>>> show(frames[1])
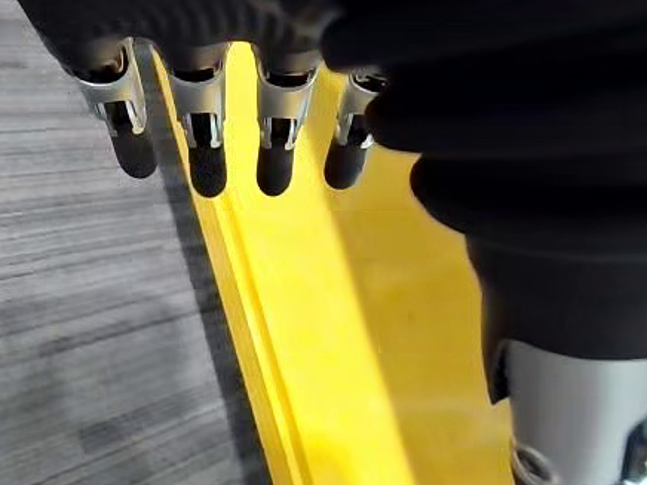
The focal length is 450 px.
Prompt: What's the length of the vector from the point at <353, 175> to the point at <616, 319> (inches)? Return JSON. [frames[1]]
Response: {"result_in": 4.8}

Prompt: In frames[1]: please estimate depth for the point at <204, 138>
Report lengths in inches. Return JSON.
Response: {"result_in": 6.0}

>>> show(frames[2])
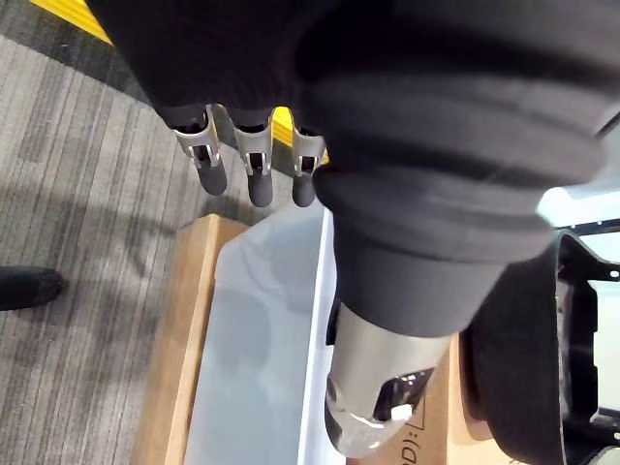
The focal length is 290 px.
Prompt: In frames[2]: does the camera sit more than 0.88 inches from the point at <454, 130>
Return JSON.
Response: {"result": true}

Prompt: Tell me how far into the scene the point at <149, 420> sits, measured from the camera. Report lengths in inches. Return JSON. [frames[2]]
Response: {"result_in": 19.9}

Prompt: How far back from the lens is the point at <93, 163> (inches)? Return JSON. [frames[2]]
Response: {"result_in": 19.5}

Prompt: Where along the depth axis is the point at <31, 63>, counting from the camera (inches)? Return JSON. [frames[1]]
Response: {"result_in": 21.8}

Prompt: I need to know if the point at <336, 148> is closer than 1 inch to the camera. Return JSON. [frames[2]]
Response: {"result": false}

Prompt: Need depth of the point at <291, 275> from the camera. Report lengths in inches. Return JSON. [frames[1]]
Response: {"result_in": 17.4}

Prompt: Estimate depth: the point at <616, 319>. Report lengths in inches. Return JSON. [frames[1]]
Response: {"result_in": 2.6}

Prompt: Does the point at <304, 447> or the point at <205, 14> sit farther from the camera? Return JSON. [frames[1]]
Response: {"result": "point at <304, 447>"}

